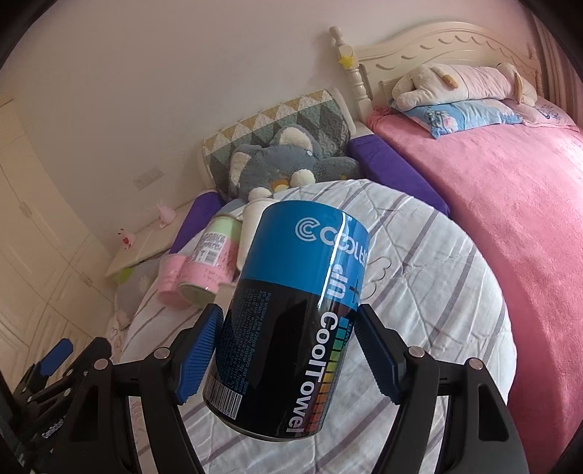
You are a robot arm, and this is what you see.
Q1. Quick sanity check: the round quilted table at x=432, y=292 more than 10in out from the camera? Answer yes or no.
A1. no

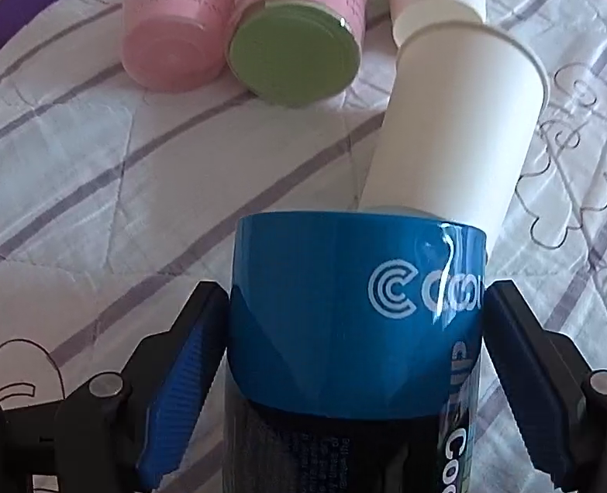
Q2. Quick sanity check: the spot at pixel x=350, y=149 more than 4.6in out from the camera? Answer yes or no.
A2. yes

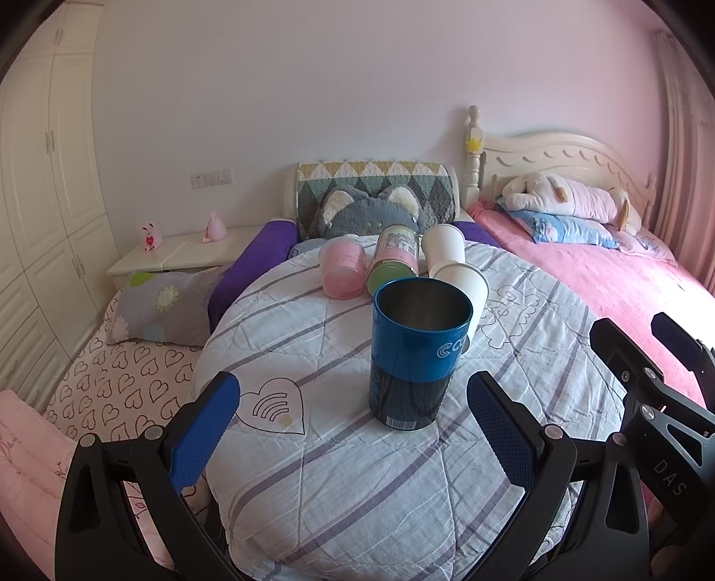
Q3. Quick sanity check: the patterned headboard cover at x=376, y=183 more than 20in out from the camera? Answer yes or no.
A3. yes

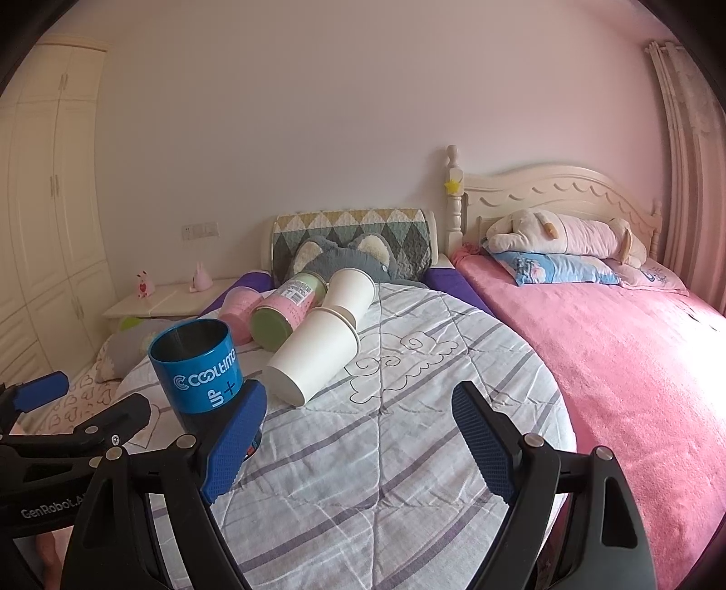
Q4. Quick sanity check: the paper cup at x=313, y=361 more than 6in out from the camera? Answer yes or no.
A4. yes

